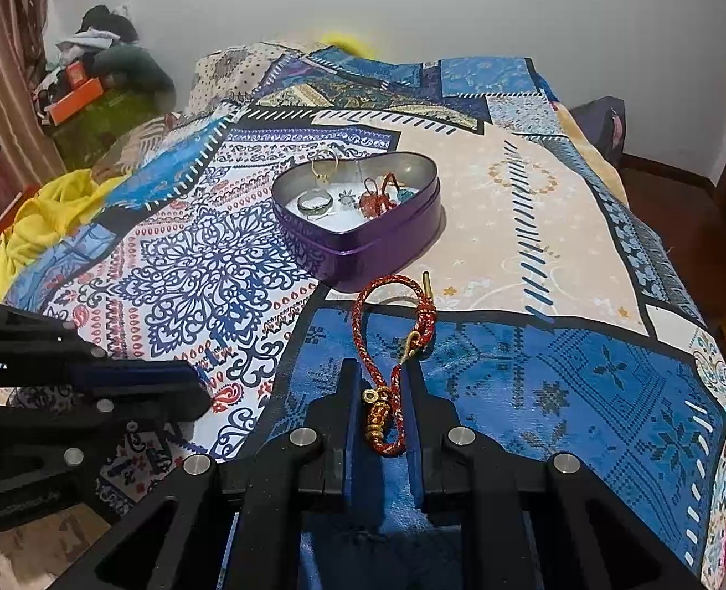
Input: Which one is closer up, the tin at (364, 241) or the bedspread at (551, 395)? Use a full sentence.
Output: In the depth comparison of the tin at (364, 241) and the bedspread at (551, 395), the closer one is the bedspread.
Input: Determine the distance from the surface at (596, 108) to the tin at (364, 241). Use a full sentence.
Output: The Euclidean distance from the surface at (596, 108) to the tin at (364, 241) measures 140.1 centimeters.
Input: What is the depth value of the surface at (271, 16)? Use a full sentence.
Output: Judging by eye, the surface at (271, 16) is 104.8 centimeters from the camera.
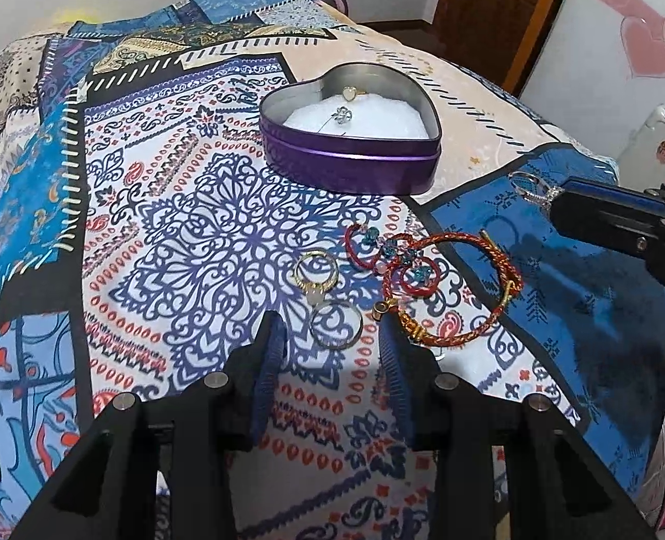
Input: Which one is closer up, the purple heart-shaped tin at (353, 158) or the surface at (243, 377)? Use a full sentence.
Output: In the depth comparison of the purple heart-shaped tin at (353, 158) and the surface at (243, 377), the closer one is the surface at (243, 377).
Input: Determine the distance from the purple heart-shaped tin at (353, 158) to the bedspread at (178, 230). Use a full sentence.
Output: The Euclidean distance from the purple heart-shaped tin at (353, 158) to the bedspread at (178, 230) measures 9.2 centimeters.
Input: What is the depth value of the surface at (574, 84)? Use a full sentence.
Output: Judging by eye, the surface at (574, 84) is 69.6 centimeters from the camera.
